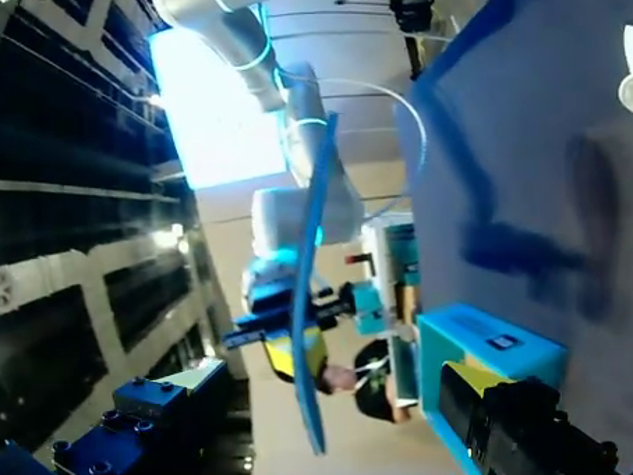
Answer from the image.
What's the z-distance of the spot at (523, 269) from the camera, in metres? approx. 0.449 metres
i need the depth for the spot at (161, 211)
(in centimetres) approx. 488.8 centimetres
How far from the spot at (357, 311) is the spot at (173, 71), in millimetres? approx. 1820 millimetres
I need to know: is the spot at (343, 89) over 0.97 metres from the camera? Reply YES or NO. YES
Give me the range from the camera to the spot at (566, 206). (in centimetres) approx. 32.6 centimetres
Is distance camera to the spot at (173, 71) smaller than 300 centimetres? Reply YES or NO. YES
